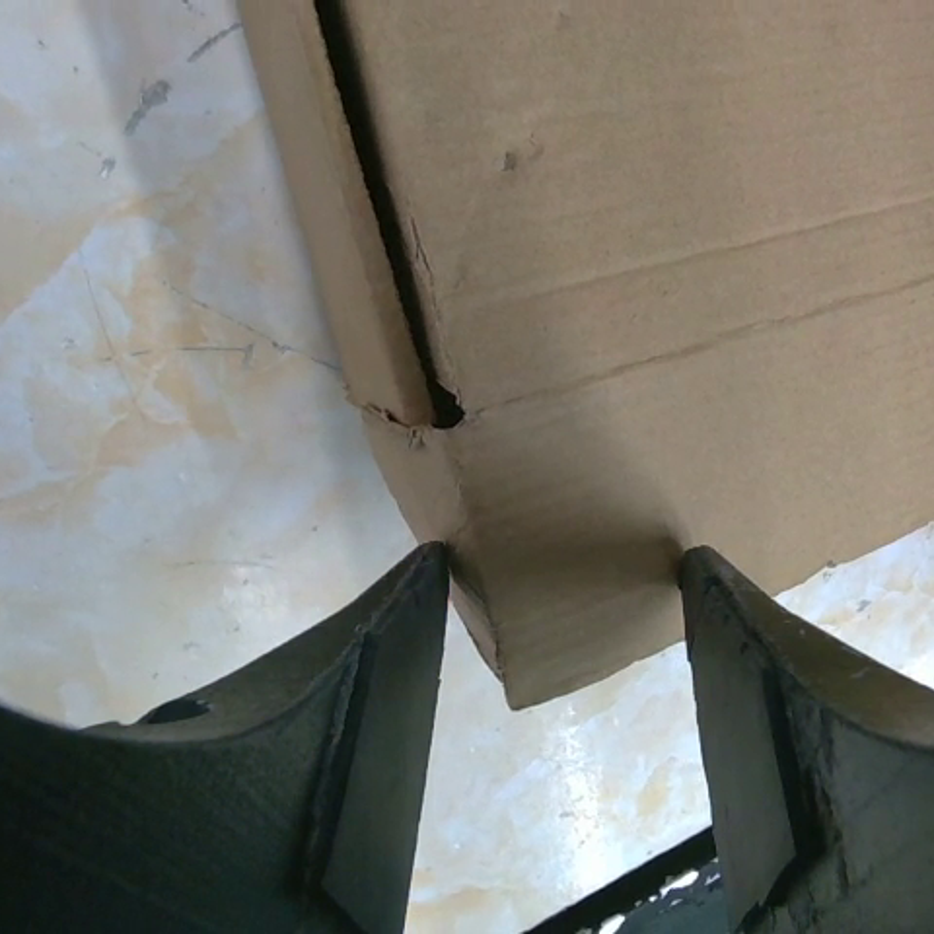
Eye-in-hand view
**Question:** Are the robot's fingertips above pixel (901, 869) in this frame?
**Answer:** yes

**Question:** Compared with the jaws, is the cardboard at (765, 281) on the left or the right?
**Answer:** right

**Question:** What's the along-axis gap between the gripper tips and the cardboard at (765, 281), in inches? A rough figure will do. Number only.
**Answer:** 2

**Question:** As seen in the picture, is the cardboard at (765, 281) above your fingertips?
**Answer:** yes

